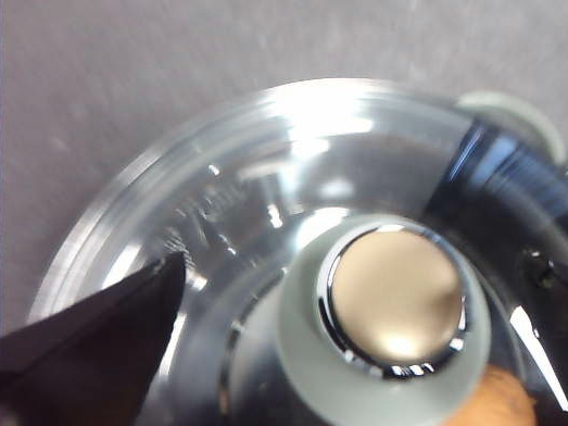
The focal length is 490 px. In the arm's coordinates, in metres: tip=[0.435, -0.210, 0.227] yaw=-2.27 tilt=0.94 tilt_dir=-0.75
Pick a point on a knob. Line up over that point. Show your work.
Knob: at (394, 301)
Going straight down, the gripper lands at: (350, 284)
Gap right in the picture ≈ 0.012 m
Gap up in the picture ≈ -0.004 m
Picture right, in the arm's axes = (cos(yaw), sin(yaw)) = (cos(-2.27), sin(-2.27)) = (-0.644, -0.765)
Picture up, in the arm's axes = (-sin(yaw), cos(yaw)) = (0.765, -0.644)
Move = gap right × picture right + gap up × picture up = 0.012 × (-0.644, -0.765) + (-0.004) × (0.765, -0.644) = (-0.011, -0.007) m
Target = tip + move = (0.435, -0.210) + (-0.011, -0.007) = (0.424, -0.217) m
Distance to move = √((-0.011)² + (-0.007)²) = 0.013 m
Lined up before the move (within 0.02 m)? 0.013 < 0.02, so yes
